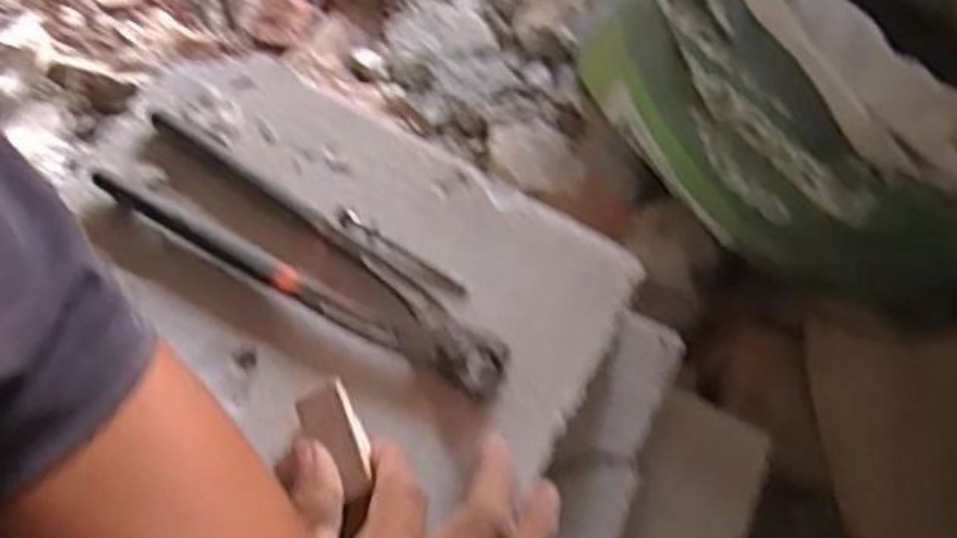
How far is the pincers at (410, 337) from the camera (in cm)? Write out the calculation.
Edge pixels: (94, 167), (489, 400)
Physical span ≈ 21.7 cm
Apparent span = √((489 − 94)² + (400 − 167)²) = 459 px
Focal length ≈ 910 px
Depth = focal length × physical span ÷ apparent span = 910 × 21.7 ÷ 459 = 43.0 cm
